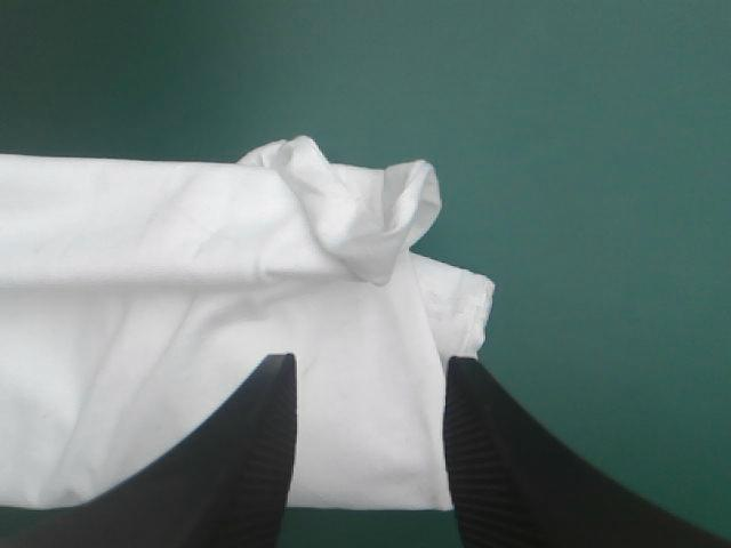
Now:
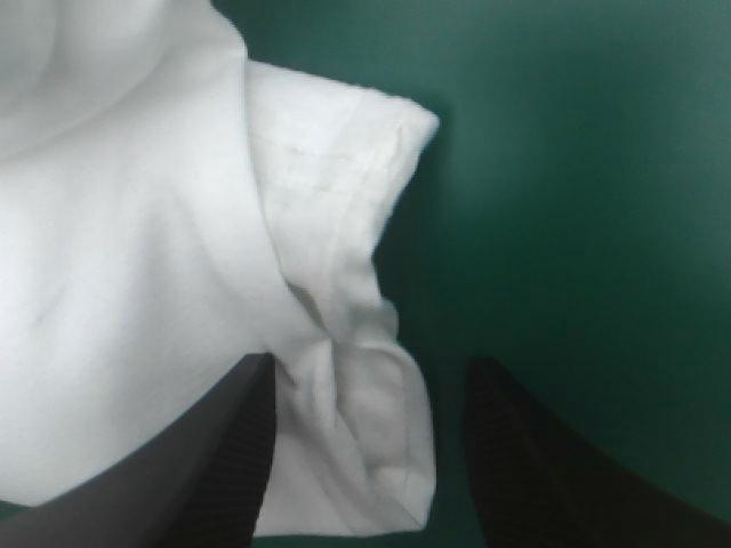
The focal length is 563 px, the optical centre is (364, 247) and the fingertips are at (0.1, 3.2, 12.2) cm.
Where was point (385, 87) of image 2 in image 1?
[471, 269]
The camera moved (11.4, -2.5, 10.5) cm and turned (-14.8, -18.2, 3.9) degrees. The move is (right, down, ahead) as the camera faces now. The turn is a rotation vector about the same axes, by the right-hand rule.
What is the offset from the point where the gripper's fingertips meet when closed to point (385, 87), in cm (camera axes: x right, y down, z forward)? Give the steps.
Same point in image 1: (471, 269)
Lens distortion: small
With the camera's turn undone = (471, 269) rotated by (14.8, 18.2, -3.9) degrees = (679, 98)
Disparity in x = 679 - 385 = 294 px
Pixels from centre = 679 - 364 = 315 px
Depth = (focal length * move right - pixels from centre * move ahead) / disparity = (563 * 11.4 - 315 * 10.5) / 294 = (6418.2 - 3307.5) / 294 = 3110.7 / 294 = 10.6 cm
Right of the camera = (x - centre x) * depth / focal length = (385 - 364) * 10.6 / 563 = 0.4 cm
Down from the camera = (y - centre y) * depth / focal length = (87 - 247) * 10.6 / 563 = -3.0 cm
Offset = (right, down, depth) - fingertips = (0.4, -3.0, 10.6) - (0.1, 3.2, 12.2) = (0.3, -6.2, -1.6) cm
Between the fingers? no
